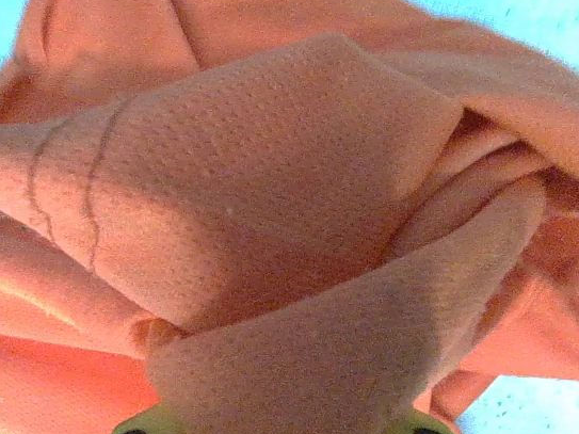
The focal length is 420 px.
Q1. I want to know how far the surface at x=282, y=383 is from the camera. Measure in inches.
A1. It's roughly 2.6 in from the lens.

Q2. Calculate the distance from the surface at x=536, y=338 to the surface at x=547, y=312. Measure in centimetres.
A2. Roughly 1.3 cm.

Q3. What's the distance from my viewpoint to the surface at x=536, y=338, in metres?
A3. The depth is 0.194 m.

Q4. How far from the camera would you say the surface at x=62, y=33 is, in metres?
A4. Roughly 0.293 m from the viewpoint.

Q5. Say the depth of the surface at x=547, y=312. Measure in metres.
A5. 0.191 m or so.

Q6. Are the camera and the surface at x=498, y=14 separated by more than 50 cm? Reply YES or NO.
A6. NO

